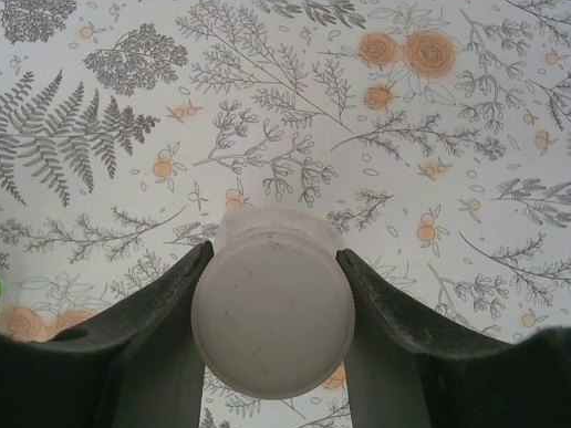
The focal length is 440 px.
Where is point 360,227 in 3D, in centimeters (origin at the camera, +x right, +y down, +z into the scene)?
(5.3, 0.9, 31.3)

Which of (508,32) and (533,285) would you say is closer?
(533,285)

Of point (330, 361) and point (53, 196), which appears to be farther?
point (53, 196)

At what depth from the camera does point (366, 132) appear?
322 mm

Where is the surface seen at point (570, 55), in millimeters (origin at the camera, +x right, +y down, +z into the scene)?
(226, -125, 340)

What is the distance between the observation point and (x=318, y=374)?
11.5cm

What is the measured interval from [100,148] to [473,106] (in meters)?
0.280

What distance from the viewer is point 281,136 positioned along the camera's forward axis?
318 mm

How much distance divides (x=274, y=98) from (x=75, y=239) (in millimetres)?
174

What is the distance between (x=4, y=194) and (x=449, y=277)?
1.052 ft

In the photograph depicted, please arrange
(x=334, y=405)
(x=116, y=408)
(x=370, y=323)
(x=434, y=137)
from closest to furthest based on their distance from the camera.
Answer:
(x=116, y=408) → (x=370, y=323) → (x=334, y=405) → (x=434, y=137)

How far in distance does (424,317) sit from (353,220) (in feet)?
0.747

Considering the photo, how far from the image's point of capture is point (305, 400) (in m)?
0.296

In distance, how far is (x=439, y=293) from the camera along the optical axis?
310 mm

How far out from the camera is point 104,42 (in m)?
0.320

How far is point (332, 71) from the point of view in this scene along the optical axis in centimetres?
32.7

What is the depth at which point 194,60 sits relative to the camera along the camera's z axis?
32.2 cm
